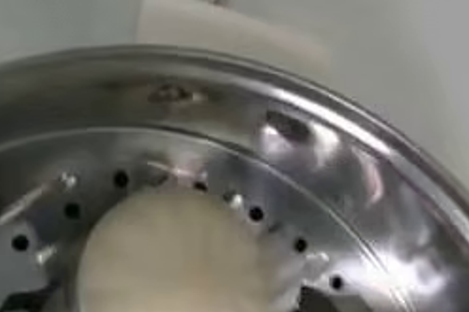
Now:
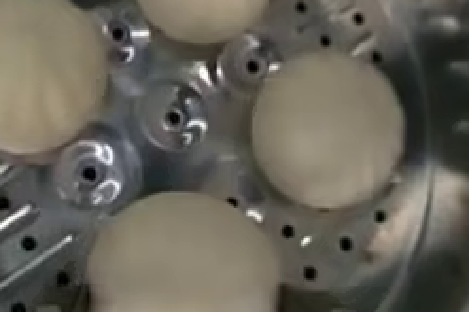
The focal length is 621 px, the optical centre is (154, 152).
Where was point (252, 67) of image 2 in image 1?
out of view
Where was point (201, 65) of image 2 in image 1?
out of view
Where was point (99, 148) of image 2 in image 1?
out of view
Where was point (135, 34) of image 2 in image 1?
out of view
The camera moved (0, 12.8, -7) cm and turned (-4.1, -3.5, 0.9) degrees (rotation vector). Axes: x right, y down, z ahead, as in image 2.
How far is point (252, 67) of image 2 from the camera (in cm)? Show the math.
Match in image 1: out of view, so can't triangulate
Estimated depth: about 32.0 cm
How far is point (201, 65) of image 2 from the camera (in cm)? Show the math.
Match in image 1: out of view, so can't triangulate
Estimated depth: about 31.5 cm
